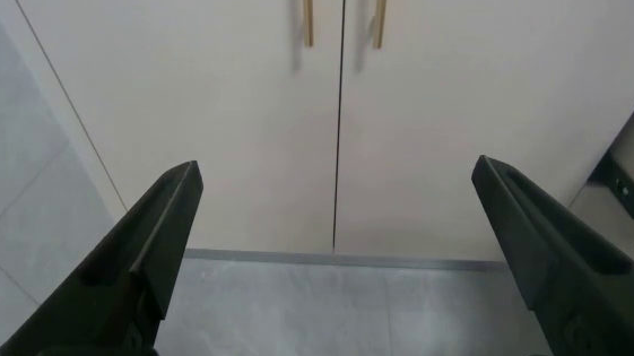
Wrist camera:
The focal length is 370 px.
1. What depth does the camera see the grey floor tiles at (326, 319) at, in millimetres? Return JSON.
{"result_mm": 765}
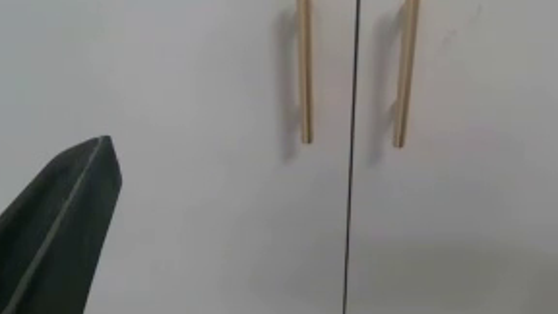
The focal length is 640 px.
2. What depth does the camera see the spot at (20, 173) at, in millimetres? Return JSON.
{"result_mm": 657}
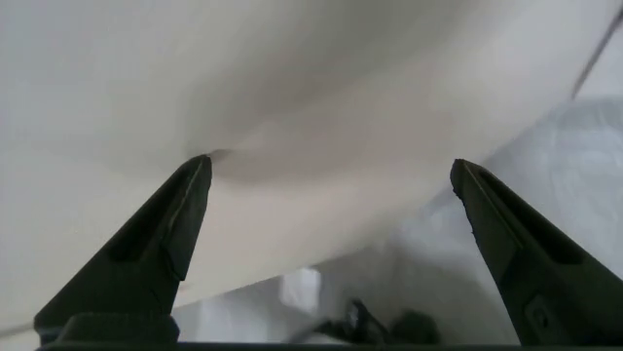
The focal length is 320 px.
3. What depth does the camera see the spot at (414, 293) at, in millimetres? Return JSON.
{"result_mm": 632}
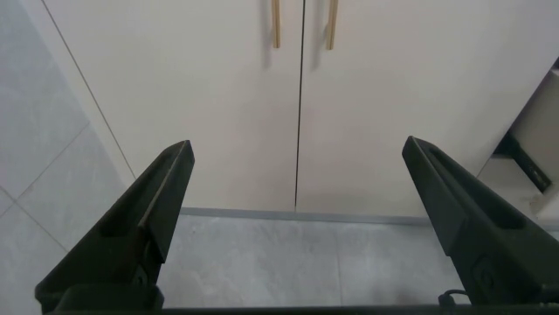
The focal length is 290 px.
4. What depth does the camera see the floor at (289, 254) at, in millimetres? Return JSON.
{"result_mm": 786}
